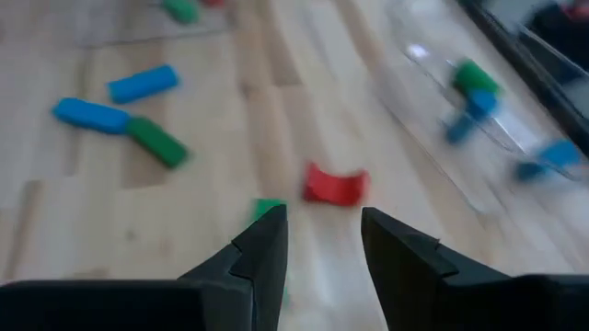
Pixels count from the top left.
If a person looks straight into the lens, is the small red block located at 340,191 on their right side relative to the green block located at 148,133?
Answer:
no
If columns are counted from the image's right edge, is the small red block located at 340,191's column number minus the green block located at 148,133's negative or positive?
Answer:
negative
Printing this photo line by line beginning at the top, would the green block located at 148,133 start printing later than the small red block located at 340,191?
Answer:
no
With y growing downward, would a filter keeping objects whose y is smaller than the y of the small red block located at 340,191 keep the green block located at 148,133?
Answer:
yes
